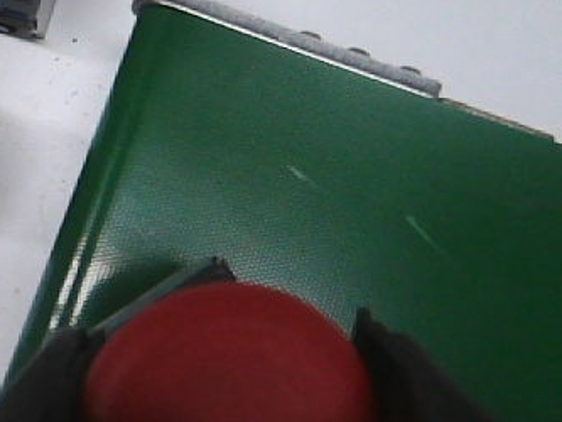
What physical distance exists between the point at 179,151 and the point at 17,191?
0.084 metres

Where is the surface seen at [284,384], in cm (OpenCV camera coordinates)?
(0.0, 2.1, 10.4)

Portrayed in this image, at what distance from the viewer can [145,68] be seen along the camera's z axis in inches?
8.04

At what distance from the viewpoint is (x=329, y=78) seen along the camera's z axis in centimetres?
21.1

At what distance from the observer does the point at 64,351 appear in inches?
4.08

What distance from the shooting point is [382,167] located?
0.211 metres

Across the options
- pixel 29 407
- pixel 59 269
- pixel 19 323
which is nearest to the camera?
pixel 29 407

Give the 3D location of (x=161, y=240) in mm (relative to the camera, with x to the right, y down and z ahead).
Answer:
(-29, 7, 200)

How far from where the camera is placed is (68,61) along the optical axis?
0.269 m

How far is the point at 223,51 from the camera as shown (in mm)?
207

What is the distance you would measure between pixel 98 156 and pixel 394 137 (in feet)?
0.244

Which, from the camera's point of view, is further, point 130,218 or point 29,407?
point 130,218

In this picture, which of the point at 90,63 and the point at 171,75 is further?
the point at 90,63

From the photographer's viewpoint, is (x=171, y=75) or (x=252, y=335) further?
(x=171, y=75)

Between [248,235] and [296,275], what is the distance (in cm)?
1.5

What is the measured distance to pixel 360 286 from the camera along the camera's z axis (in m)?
0.207

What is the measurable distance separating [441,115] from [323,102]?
31 mm

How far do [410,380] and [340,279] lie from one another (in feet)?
0.358

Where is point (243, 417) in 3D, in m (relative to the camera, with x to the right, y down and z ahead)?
(-0.005, 0.025, 0.102)

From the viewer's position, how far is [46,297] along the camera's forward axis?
0.196m

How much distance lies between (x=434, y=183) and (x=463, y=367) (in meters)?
0.046

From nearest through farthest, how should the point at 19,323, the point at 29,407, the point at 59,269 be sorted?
the point at 29,407 → the point at 59,269 → the point at 19,323

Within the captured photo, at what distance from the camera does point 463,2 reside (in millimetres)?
297
